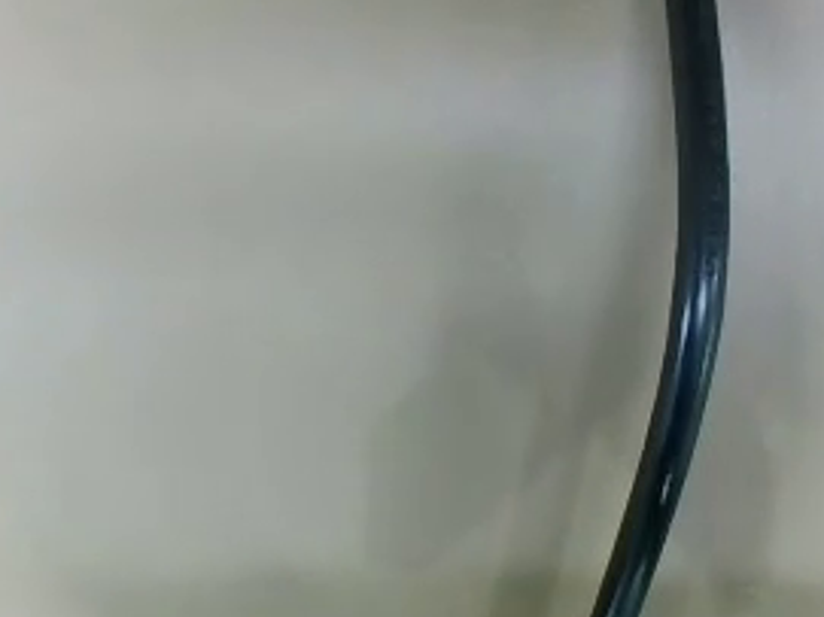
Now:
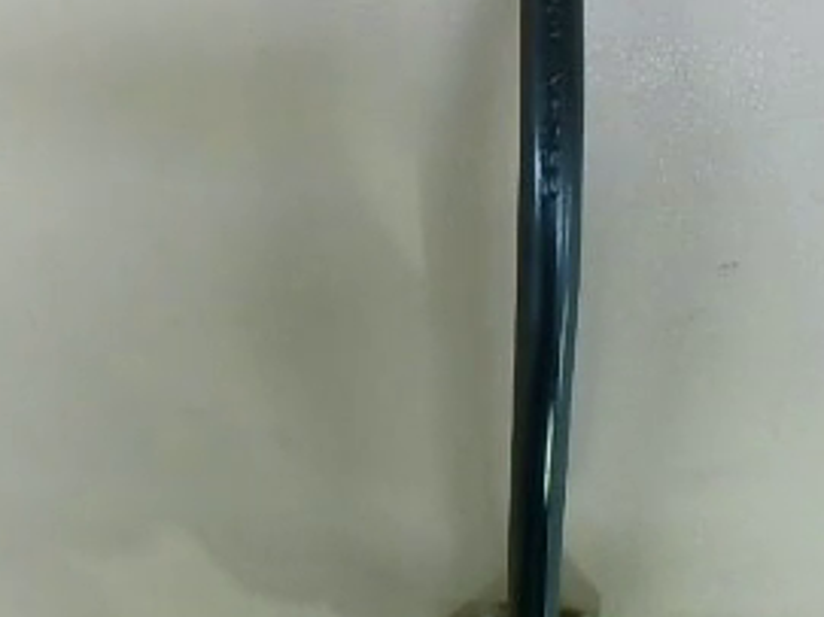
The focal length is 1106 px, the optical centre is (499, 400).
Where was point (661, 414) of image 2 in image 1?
[810, 484]
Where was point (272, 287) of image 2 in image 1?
[467, 403]
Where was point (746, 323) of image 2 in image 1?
out of view
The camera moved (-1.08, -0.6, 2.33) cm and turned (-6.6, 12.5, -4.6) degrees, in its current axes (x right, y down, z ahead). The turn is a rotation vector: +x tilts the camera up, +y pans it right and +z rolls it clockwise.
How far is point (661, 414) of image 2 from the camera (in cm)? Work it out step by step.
Same point in image 1: (810, 484)
Lens distortion: too large to triangulate
Depth ≈ 14.3 cm
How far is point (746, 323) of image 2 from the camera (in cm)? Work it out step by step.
Same point in image 1: out of view, so can't triangulate
Depth ≈ 13.8 cm
